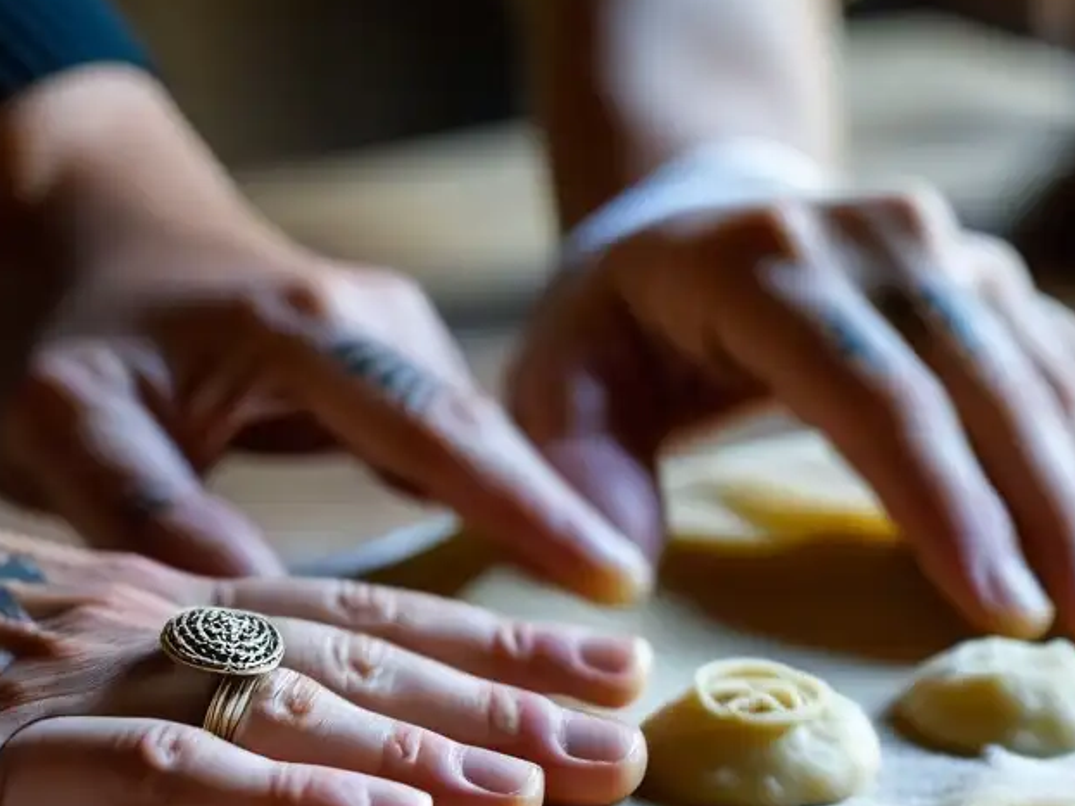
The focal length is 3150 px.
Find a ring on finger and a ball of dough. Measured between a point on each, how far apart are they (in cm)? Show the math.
Ring on finger: at (225, 658), depth ≈ 51.9 cm
Ball of dough: at (756, 741), depth ≈ 53.3 cm
Offset in the image plane ≈ 8.8 cm
Depth offset = 53.3 - 51.9 = 1.4 cm
Straight-line distance = √(offset in the image plane² + depth offset²) = √(8.8² + 1.4²) = 8.9 cm
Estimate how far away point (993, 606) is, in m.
0.593
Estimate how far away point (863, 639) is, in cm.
60.9
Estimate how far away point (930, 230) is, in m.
0.647
